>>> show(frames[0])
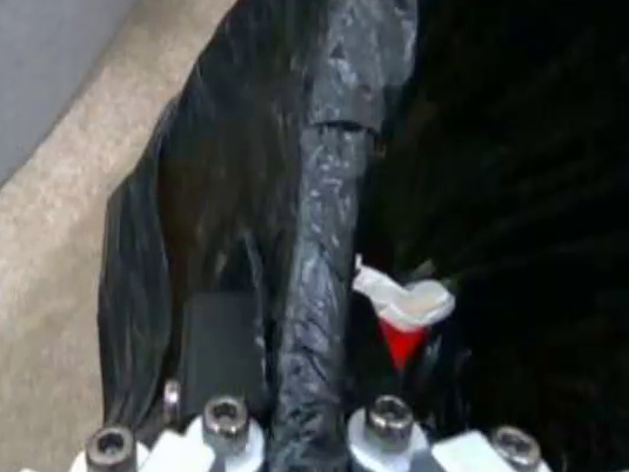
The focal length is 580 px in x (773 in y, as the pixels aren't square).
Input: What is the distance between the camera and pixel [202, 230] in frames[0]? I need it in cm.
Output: approximately 15.5 cm
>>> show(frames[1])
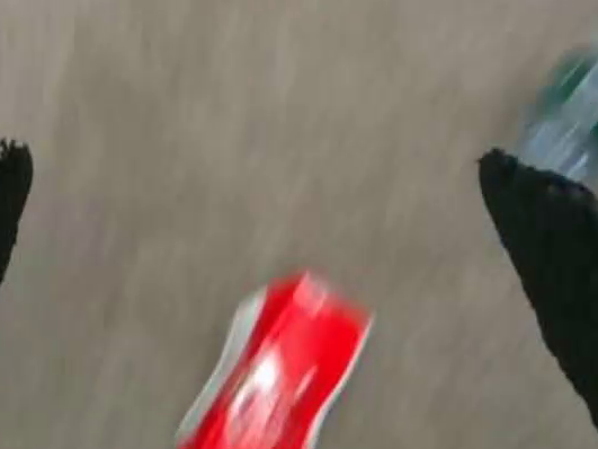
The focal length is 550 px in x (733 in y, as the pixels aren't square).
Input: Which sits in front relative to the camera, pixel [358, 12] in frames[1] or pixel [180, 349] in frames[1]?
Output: pixel [180, 349] in frames[1]
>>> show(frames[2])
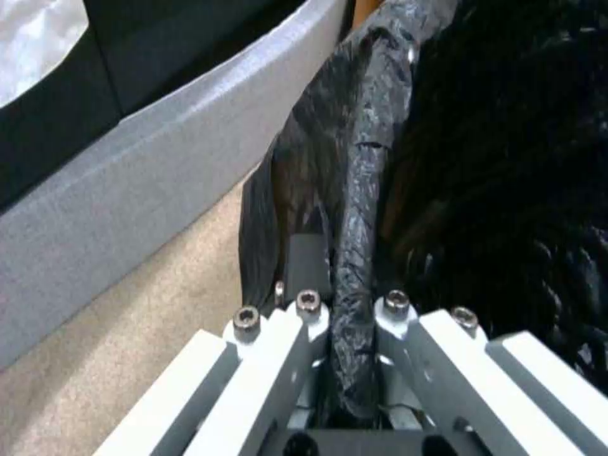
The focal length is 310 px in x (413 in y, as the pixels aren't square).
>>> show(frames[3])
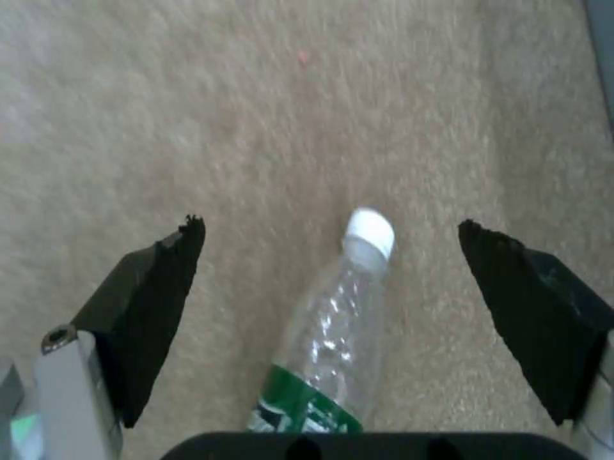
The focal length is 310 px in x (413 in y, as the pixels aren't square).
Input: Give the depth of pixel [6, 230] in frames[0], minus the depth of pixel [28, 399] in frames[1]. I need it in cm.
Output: 9.0 cm
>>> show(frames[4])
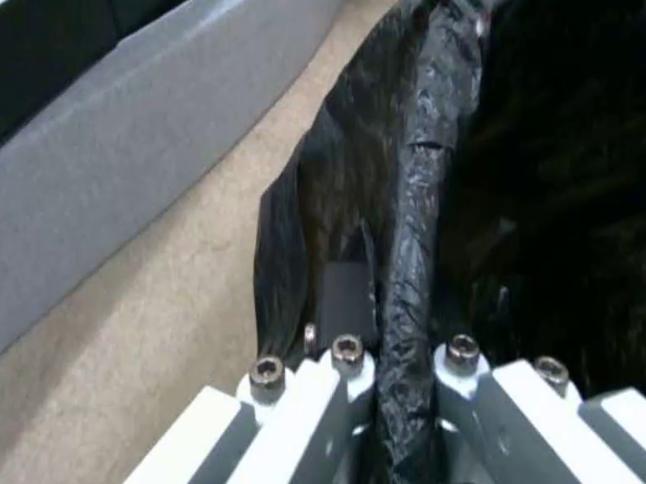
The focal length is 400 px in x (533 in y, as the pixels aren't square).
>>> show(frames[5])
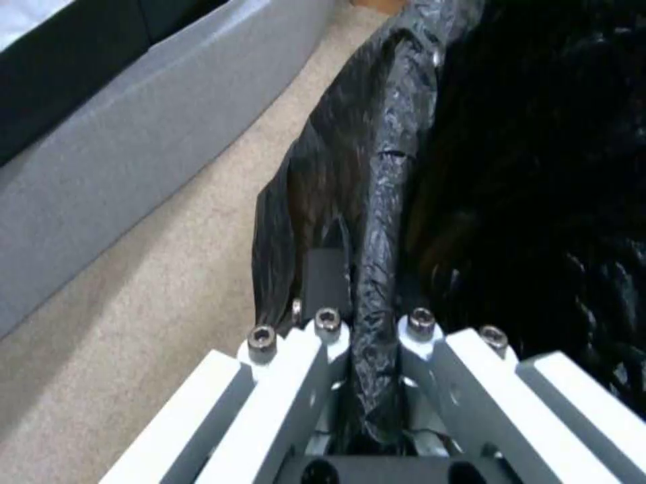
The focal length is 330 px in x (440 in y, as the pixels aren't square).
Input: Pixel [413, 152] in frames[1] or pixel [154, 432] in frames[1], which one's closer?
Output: pixel [154, 432] in frames[1]
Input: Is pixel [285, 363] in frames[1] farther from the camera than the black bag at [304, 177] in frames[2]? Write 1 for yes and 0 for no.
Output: 1
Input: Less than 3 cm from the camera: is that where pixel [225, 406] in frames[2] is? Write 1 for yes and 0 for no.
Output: 0
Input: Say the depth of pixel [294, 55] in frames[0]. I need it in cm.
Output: approximately 13.5 cm
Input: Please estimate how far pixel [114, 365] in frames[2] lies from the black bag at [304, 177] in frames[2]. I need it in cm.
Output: approximately 43.8 cm
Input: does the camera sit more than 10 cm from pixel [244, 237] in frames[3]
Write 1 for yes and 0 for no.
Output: 1
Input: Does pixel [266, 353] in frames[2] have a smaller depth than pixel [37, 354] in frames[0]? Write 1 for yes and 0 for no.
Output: 1
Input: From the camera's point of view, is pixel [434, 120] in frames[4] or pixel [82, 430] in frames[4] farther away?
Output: pixel [82, 430] in frames[4]
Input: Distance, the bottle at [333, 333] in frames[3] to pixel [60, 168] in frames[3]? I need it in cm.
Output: approximately 21.1 cm
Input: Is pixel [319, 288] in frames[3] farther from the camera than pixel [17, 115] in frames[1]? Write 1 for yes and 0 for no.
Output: 0
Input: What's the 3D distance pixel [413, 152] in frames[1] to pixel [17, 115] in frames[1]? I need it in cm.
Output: approximately 38.5 cm
